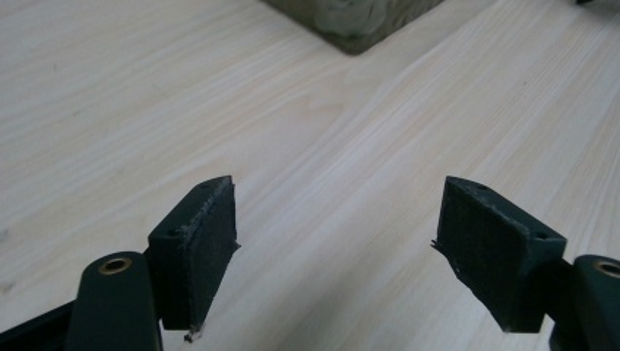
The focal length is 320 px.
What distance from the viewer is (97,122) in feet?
0.63

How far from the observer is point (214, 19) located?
0.26 m

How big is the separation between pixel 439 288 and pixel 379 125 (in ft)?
0.34

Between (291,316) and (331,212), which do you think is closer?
(291,316)

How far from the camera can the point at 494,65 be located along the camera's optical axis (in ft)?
0.80

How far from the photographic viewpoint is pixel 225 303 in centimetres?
13.8

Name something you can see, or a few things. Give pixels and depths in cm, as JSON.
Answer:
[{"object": "bin", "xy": [351, 18], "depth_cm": 21.6}]

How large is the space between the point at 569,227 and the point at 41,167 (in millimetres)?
287

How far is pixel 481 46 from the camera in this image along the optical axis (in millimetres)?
256

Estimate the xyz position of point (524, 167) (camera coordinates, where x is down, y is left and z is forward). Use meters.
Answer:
(-0.005, -0.128, 0.189)

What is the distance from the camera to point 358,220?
0.538 ft

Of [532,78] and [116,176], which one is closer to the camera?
[116,176]

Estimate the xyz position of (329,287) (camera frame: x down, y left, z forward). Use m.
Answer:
(0.051, -0.009, 0.145)

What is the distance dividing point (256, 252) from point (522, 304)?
0.11 m

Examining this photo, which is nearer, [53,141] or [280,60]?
[53,141]

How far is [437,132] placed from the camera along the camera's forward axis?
0.20 m

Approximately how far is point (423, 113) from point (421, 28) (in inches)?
3.99

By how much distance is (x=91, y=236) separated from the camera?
0.497 feet
